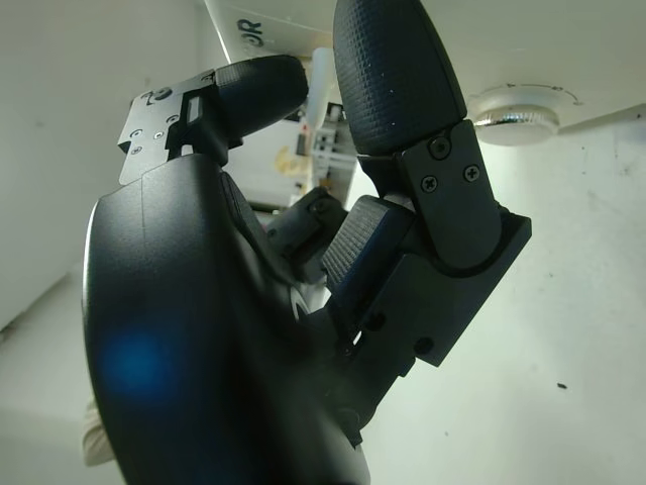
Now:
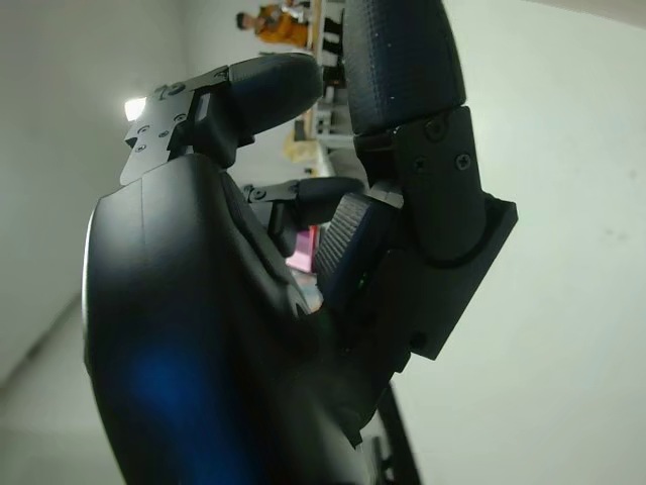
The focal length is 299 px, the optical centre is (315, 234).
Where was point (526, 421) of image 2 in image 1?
[387, 441]
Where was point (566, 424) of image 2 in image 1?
[408, 446]
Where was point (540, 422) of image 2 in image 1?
[394, 442]
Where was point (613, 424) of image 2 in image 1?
[432, 450]
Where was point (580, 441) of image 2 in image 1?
[414, 462]
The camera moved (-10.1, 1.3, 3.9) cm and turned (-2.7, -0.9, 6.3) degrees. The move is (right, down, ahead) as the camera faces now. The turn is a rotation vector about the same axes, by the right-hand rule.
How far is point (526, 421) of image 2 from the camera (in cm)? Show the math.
In image 1: (387, 441)
Lens distortion: small
With the camera's turn undone = (387, 441) rotated by (2.7, 0.9, -6.3) degrees = (411, 413)
Disparity in x = 411 - 526 = -115 px
Pixels from centre = 411 - 315 = 96 px
Depth = (focal length · move right - pixels from centre · move ahead) / disparity = (299 · (-10.1) - 96 · 3.9) / (-115) = (-3019.9 - 374.4) / (-115) = -3394.3 / (-115) = 29.5 cm
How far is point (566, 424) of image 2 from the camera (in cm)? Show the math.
In image 1: (408, 446)
Lens distortion: too large to triangulate
Depth by eye ≈ 24.6 cm
